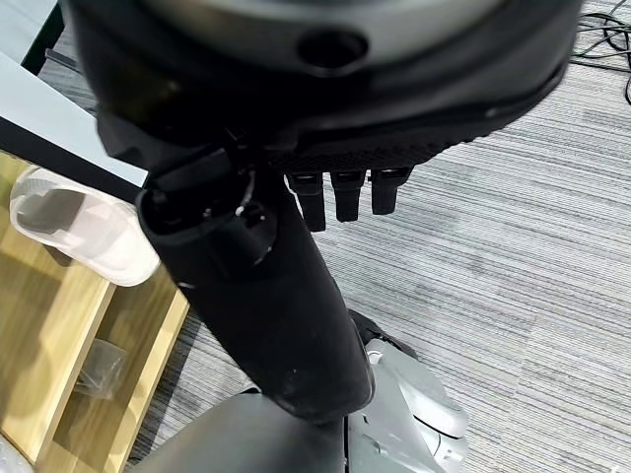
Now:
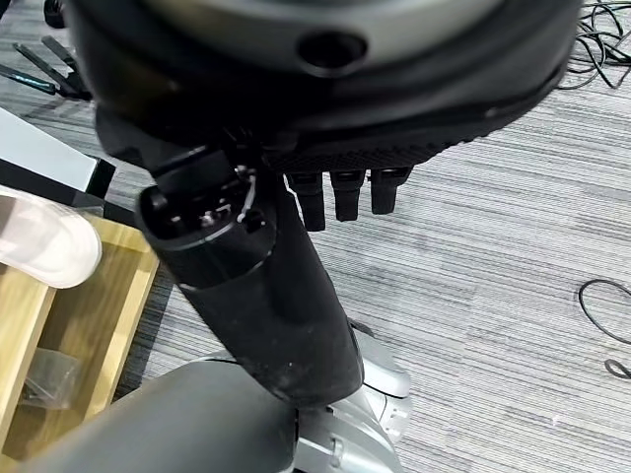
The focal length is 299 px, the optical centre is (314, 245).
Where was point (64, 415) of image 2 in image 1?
[107, 405]
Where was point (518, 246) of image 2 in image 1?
[585, 278]
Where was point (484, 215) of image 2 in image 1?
[549, 240]
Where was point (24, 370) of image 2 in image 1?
[81, 359]
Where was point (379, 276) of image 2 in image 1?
[427, 295]
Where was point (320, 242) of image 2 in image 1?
[365, 254]
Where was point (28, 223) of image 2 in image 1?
[96, 219]
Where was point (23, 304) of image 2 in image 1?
[85, 298]
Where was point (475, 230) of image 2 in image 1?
[538, 255]
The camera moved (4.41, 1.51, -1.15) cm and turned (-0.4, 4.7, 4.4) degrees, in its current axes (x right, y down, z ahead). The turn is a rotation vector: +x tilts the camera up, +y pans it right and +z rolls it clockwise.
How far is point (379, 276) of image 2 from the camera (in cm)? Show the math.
Match in image 1: (427, 295)
Lens distortion: small
Without the rotation = (427, 295) rotated by (0.4, -4.7, -4.4) degrees = (403, 284)
Parallax in x = 403 - 379 = 24 px
Pixels from centre = 403 - 314 = 89 px
Depth = (focal length * move right - pixels from centre * move ahead) / parallax = (299 * 4.41 - 89 * (-1.15)) / 24 = (1318.59 - (-102.35)) / 24 = 1420.94 / 24 = 59.2 cm
